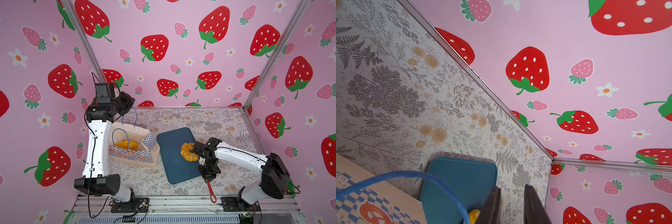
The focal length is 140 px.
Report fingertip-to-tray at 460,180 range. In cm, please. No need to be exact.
42 centimetres

